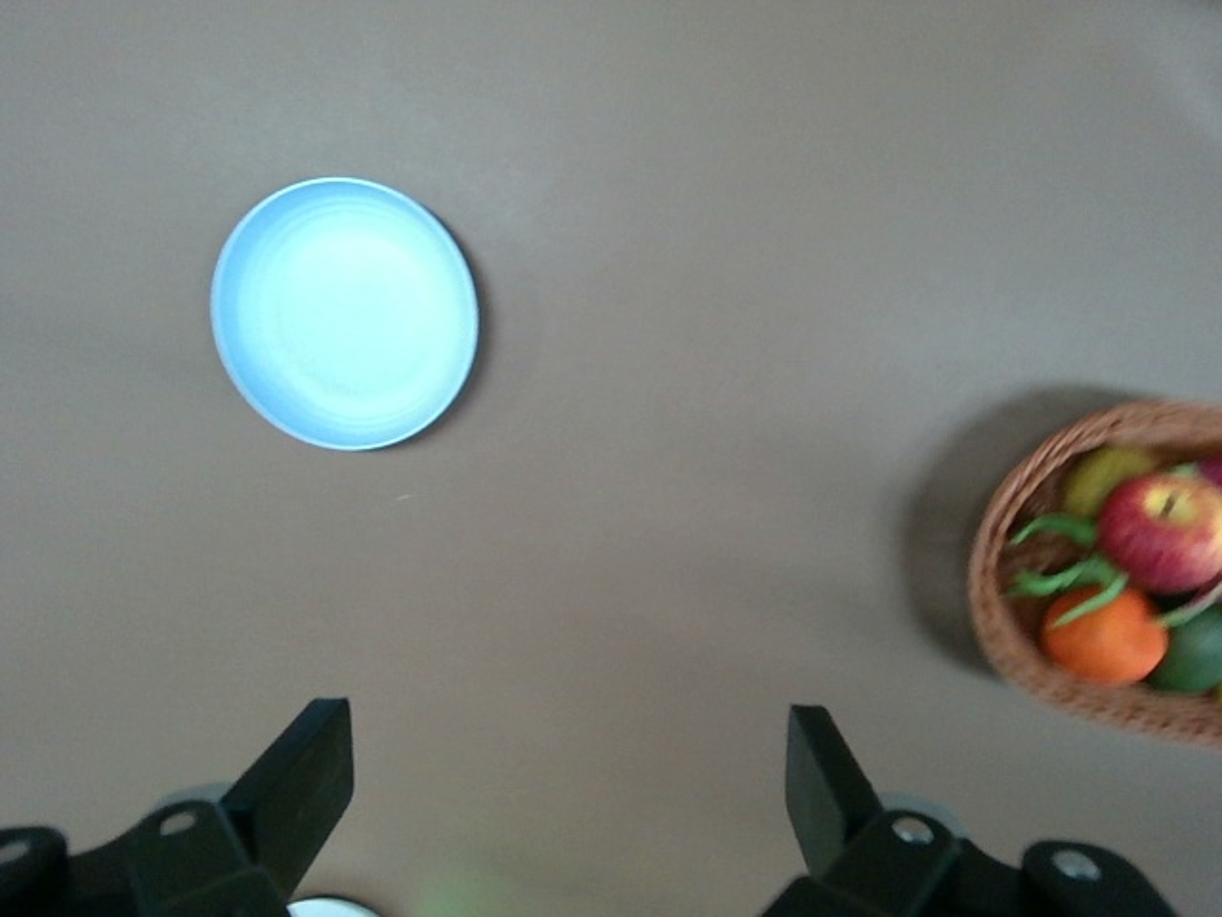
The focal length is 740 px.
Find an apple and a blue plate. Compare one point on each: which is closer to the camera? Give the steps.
Apple: pixel (1167, 530), depth ~ 45.3 cm
Blue plate: pixel (342, 312), depth ~ 56.1 cm
Depths: 45.3 < 56.1
Closer to the camera: apple
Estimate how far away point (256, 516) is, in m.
0.600
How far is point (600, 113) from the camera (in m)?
0.534
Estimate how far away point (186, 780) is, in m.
0.648
